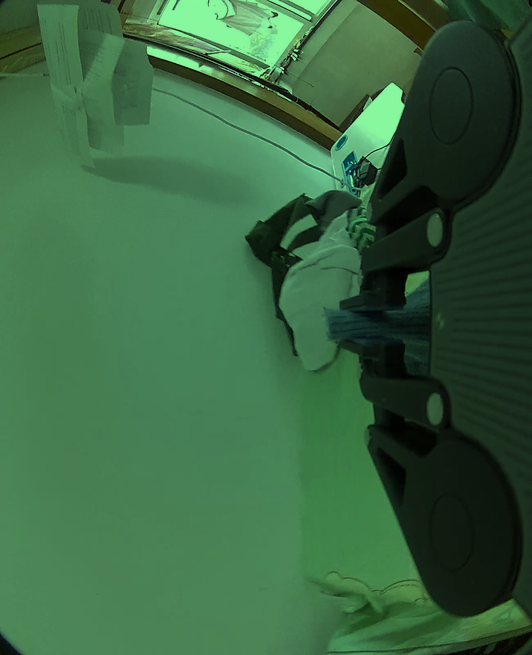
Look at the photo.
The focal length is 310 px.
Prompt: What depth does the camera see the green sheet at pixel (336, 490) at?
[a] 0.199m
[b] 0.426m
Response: [b]

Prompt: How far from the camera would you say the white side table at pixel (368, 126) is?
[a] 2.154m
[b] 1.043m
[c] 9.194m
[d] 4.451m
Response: [b]

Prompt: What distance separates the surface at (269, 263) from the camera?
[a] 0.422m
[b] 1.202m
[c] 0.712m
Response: [c]

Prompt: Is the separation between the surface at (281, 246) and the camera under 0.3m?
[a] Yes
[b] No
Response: [b]

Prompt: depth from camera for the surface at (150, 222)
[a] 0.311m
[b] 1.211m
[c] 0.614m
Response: [c]

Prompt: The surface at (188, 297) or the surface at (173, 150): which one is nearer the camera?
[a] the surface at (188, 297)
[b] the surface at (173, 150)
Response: [a]

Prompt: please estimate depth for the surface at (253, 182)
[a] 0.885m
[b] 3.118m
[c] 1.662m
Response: [a]

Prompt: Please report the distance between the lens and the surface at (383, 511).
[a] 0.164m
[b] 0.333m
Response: [b]

